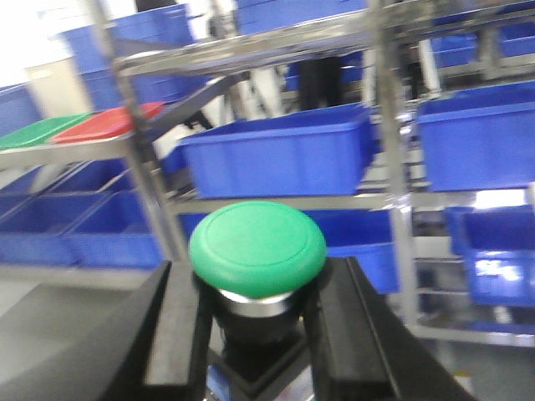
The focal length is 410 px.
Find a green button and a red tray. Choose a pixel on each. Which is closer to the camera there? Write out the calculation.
Green button: pixel (255, 248), depth ~ 10.5 cm
Red tray: pixel (112, 123), depth ~ 128.9 cm
Comparison: 10.5 < 128.9
Answer: green button
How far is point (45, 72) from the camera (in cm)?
163.9
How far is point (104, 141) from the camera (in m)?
1.158
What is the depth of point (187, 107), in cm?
142.1
